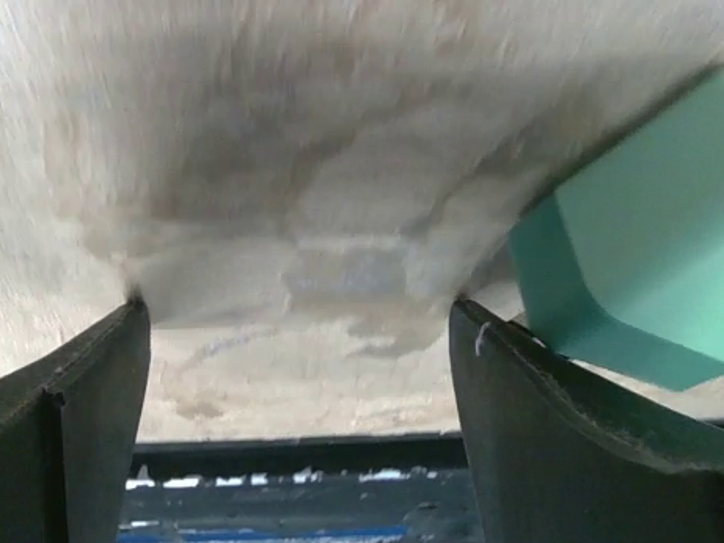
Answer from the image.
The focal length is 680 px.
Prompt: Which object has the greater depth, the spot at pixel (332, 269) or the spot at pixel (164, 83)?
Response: The spot at pixel (332, 269)

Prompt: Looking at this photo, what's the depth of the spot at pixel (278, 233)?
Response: 127 millimetres

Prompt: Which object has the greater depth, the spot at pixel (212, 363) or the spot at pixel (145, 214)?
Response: The spot at pixel (212, 363)

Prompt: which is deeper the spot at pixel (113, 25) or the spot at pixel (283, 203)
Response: The spot at pixel (283, 203)

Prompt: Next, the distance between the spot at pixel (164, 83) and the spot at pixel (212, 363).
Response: 89 millimetres

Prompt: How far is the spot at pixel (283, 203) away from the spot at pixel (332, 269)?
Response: 23 millimetres

